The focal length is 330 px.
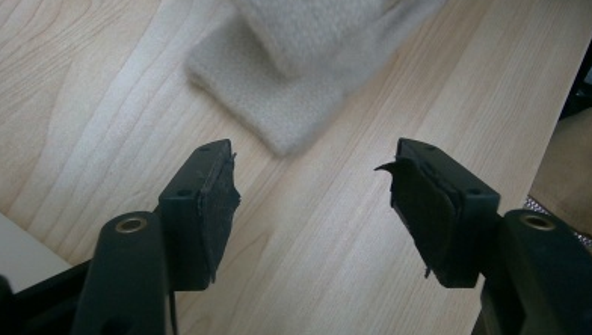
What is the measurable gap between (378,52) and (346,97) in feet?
0.123

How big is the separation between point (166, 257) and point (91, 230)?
0.357ft

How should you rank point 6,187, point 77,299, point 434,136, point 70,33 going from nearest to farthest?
1. point 77,299
2. point 6,187
3. point 70,33
4. point 434,136

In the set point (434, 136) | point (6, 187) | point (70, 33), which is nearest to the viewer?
point (6, 187)

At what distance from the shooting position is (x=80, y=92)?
0.166 metres

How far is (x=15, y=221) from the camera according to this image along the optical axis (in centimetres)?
14.7

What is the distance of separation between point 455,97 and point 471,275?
0.164 m

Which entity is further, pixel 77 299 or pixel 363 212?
pixel 363 212

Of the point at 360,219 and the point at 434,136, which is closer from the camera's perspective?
the point at 360,219

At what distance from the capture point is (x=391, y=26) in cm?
20.6

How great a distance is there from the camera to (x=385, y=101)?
20.3 cm

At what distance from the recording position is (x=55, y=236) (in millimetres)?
148

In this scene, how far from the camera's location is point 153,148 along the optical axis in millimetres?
167

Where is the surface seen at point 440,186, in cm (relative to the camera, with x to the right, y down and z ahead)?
(3.6, 0.5, 8.3)

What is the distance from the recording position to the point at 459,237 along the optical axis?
78 millimetres

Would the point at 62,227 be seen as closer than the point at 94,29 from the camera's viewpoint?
Yes

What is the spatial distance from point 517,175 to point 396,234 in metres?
0.096

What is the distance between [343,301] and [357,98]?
116 millimetres

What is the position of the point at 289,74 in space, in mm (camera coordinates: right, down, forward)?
(-3, -45, 161)

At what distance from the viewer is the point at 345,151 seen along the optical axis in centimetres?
19.0

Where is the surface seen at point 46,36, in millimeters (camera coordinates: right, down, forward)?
(-130, -68, 169)

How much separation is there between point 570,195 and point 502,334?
0.220m

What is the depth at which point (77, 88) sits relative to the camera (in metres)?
0.166
